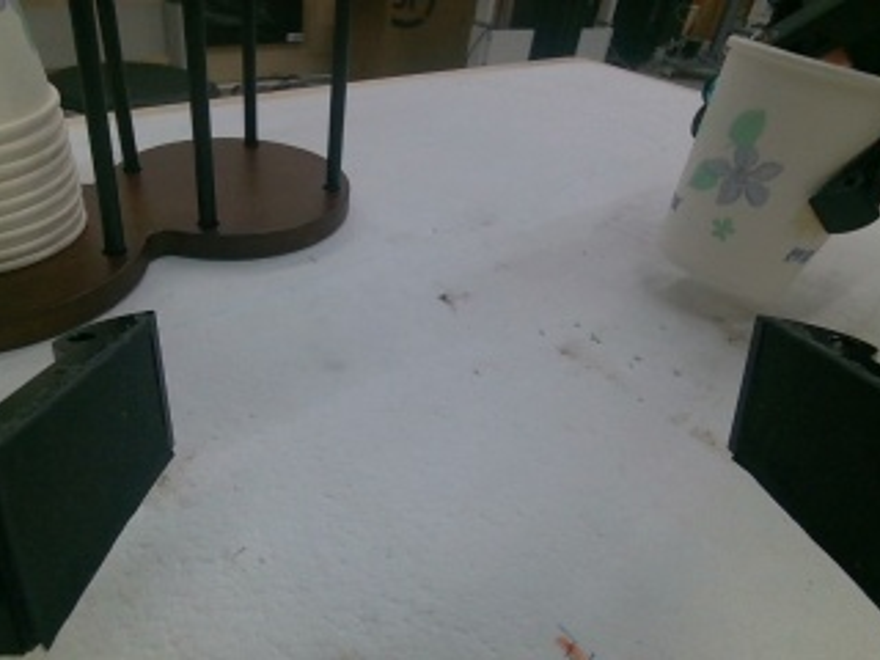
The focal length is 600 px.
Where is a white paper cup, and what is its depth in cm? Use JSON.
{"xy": [798, 111], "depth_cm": 19.4}
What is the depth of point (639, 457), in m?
0.176
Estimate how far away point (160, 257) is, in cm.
23.4
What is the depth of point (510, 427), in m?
0.180
